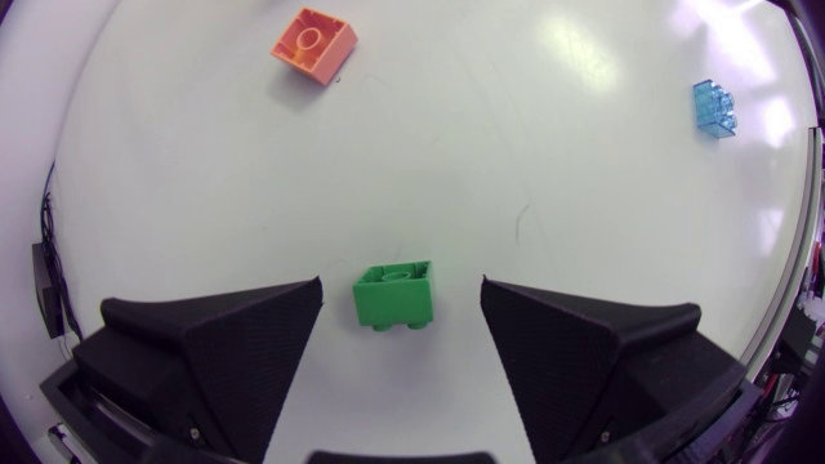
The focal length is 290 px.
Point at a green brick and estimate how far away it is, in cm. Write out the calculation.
Location: (396, 295)
Edges: (355, 299), (431, 293)
Apparent span = sqrt((431 - 355)**2 + (299 - 293)**2) = 76 px
True span ~ 3.1 cm
Distance = focal length * true span / apparent span = 290 * 3.1 / 76 = 11.8 cm
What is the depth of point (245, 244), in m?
0.16
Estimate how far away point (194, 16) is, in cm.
15.8
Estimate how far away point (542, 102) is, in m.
0.13
